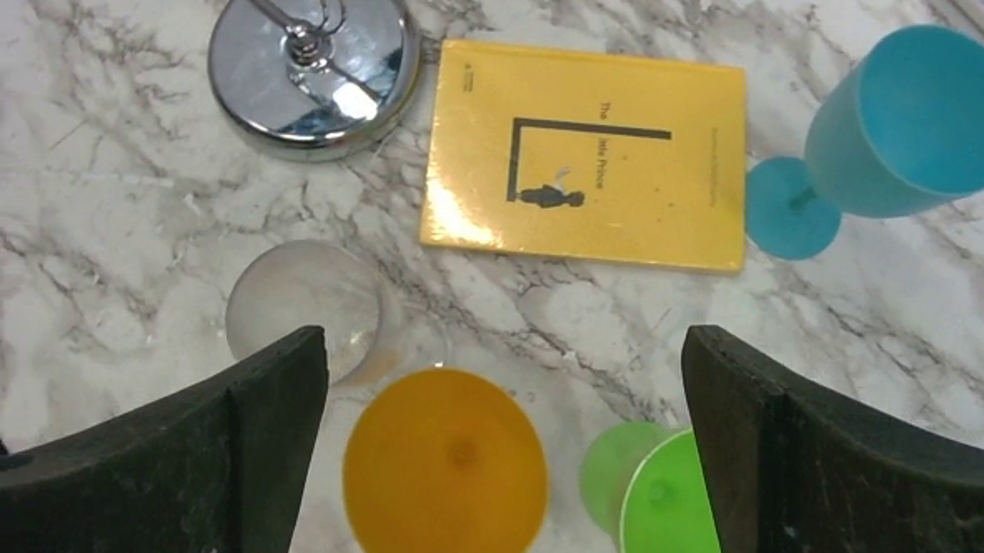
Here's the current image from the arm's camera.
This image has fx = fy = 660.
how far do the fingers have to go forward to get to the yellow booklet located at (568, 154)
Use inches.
10.1

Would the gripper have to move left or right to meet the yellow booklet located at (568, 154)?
right

